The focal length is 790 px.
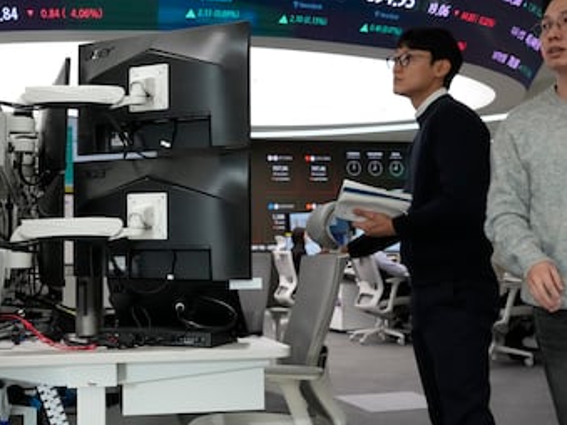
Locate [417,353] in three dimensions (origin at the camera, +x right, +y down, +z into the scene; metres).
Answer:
(0.36, 0.38, 2.19)

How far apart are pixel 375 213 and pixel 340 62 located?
4.51 metres

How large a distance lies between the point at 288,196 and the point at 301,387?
9.11 metres

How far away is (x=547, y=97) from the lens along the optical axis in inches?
67.7

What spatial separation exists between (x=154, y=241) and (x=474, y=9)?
4.73 m

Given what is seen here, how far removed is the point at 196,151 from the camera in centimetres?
181

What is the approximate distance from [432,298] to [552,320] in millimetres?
494

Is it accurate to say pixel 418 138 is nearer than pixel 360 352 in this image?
Yes

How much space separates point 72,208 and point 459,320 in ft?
3.33

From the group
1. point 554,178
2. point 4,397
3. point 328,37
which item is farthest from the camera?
point 328,37

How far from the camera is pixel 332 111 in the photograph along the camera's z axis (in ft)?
29.2

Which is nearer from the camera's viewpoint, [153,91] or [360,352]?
[153,91]

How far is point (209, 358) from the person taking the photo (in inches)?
66.9

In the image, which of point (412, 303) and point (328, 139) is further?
point (328, 139)

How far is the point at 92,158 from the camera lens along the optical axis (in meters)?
1.91

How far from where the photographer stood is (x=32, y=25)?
478 centimetres

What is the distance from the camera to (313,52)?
18.6 ft

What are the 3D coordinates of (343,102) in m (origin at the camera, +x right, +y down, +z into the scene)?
(0.64, -1.17, 8.37)

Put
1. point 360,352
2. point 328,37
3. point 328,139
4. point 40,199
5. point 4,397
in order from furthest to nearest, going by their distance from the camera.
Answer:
point 328,139 > point 360,352 > point 328,37 > point 40,199 > point 4,397

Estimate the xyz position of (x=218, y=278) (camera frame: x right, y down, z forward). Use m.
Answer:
(-0.15, 0.15, 1.78)

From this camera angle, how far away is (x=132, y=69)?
1.85 m

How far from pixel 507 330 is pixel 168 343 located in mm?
5254

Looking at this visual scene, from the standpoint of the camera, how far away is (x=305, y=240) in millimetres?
9042
